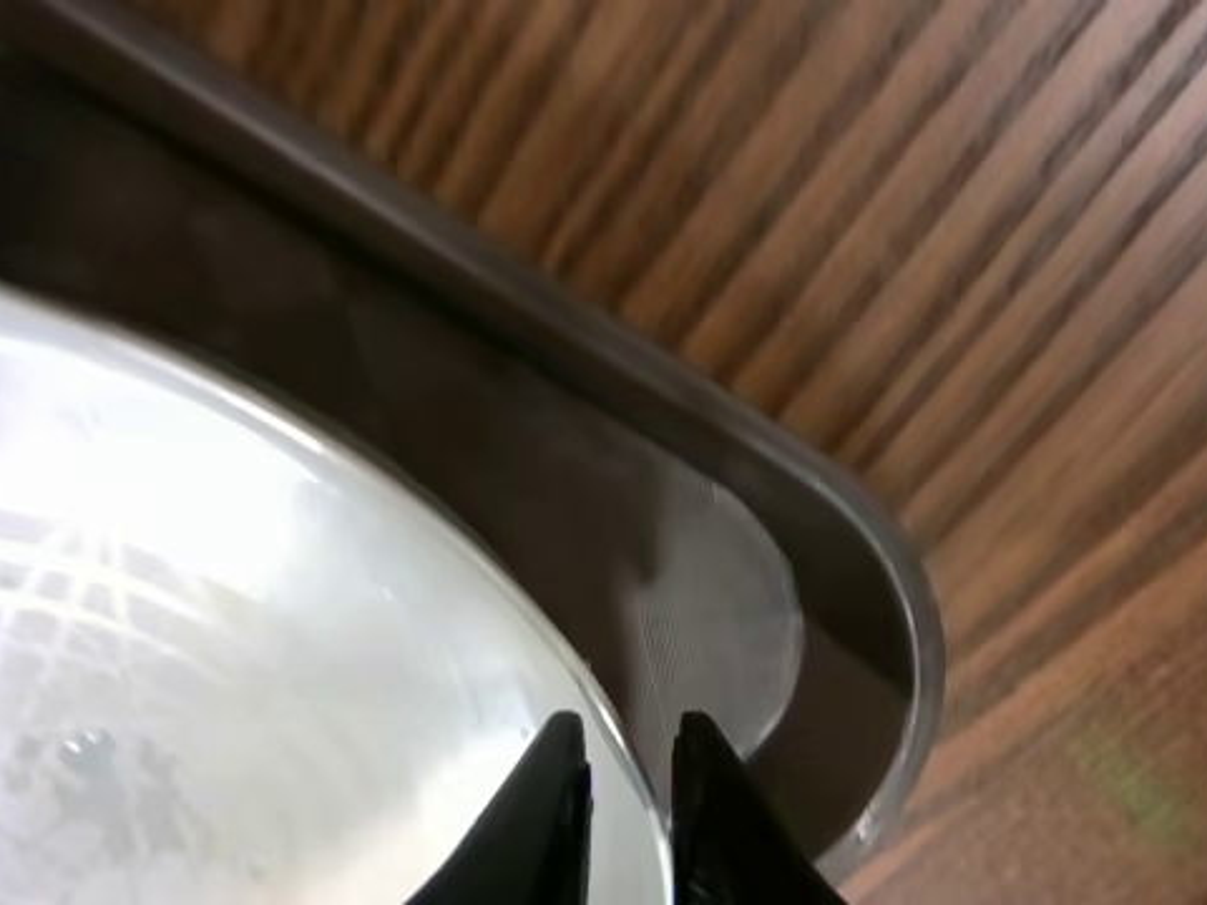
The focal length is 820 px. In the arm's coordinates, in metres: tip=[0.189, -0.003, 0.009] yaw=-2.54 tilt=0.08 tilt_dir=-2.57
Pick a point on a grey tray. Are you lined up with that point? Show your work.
Grey tray: pixel (66, 159)
Going straight down, the gripper lands at: (618, 629)
Offset right in the picture ≈ -0.058 m
Offset up in the picture ≈ 0.063 m
Picture right, in the arm's axes = (cos(yaw), sin(yaw)) = (cos(-2.54), sin(-2.54)) = (-0.824, -0.566)
Picture up, in the arm's axes = (-sin(yaw), cos(yaw)) = (0.566, -0.824)
Move = offset right × picture right + offset up × picture up = -0.058 × (-0.824, -0.566) + 0.063 × (0.566, -0.824) = (0.083, -0.019) m
Target = tip + move = (0.189, -0.003) + (0.083, -0.019) = (0.272, -0.022) m
Length of the move = √(0.083² + (-0.019)²) = 0.085 m
Lined up (within 0.02 m)? 0.085 ≥ 0.02, so no
